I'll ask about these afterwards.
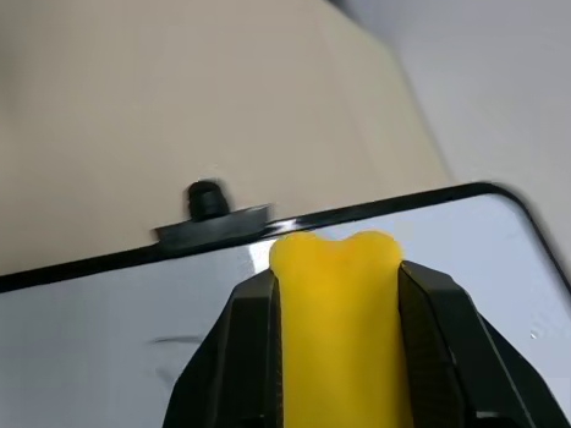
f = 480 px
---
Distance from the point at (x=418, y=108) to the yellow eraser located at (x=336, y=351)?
28.2 inches

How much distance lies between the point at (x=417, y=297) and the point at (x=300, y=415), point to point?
1.2 inches

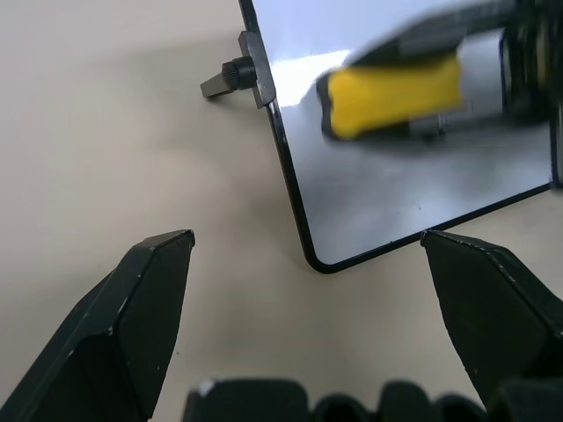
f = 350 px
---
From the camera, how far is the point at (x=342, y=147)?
7.0 inches

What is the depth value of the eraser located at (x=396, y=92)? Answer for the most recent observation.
7.1 inches

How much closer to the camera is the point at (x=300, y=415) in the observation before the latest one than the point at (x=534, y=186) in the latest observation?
5.3 inches

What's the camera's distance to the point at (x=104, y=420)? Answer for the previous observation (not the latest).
4.4 inches

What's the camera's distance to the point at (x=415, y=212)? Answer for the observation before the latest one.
5.8 inches

